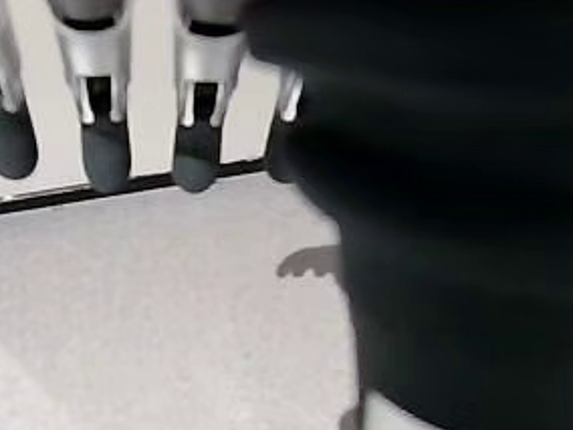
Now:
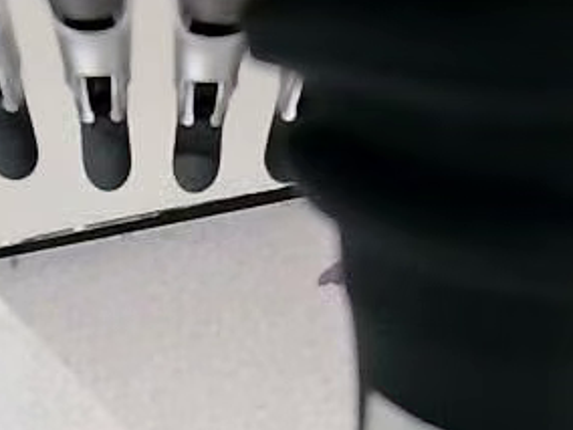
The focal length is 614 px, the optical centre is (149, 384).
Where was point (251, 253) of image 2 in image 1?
[180, 228]
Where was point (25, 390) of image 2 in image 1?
out of view
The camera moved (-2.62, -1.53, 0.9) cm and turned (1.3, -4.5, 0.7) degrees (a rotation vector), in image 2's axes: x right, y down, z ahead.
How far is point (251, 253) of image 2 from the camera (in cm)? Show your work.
Same point in image 1: (180, 228)
Lens distortion: small
Corrected for the turn = (180, 228) rotated by (-1.3, 4.5, -0.7) degrees = (227, 241)
Disparity in x = 227 - 251 = -24 px
Pixels from centre = 227 - 149 = 78 px
Depth = (focal length * move right - pixels from centre * move ahead) / disparity = (614 * (-2.62) - 78 * 0.9) / (-24) = (-1608.68 - 70.2) / (-24) = -1678.88 / (-24) = 70.0 cm
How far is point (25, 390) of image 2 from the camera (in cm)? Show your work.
Same point in image 1: out of view, so can't triangulate
Depth by eye ≈ 64.9 cm
